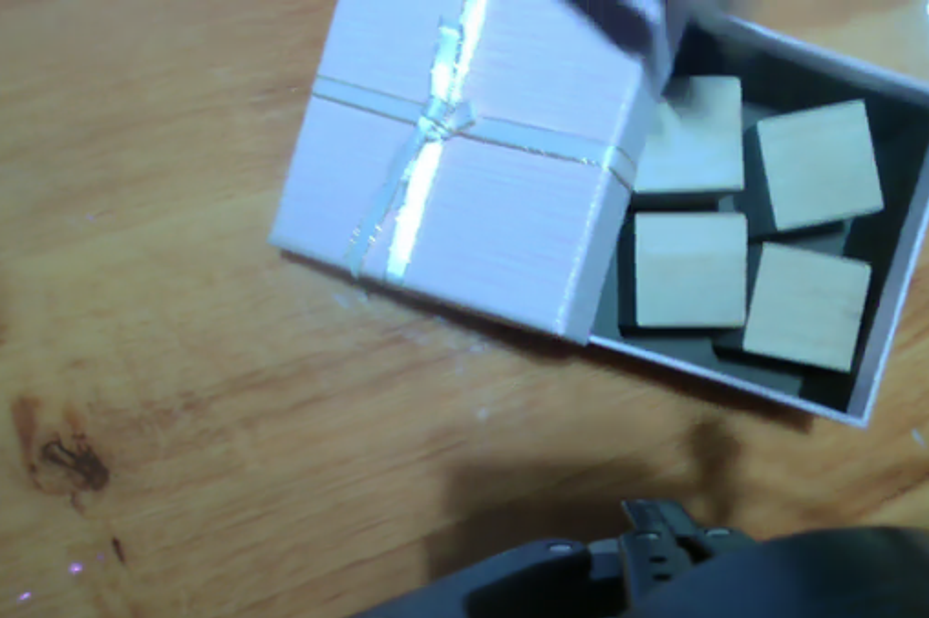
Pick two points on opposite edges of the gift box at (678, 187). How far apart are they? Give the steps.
Actual size ≈ 27.2 cm
Endpoints: (317, 79), (915, 259)
Size in pixels = sqrt((915 - 317)^2 + (259 - 79)^2) = 625 px
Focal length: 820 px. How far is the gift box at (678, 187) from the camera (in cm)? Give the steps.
Distance from the camera = focal length * actual size / size in pixels = 820 * 27.2 / 625 = 35.7 cm
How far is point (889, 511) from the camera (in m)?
0.434
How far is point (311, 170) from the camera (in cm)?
36.7
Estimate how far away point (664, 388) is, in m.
0.423
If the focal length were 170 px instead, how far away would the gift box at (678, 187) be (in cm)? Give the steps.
Distance from the camera = focal length * actual size / size in pixels = 170 * 27.2 / 625 = 7.4 cm
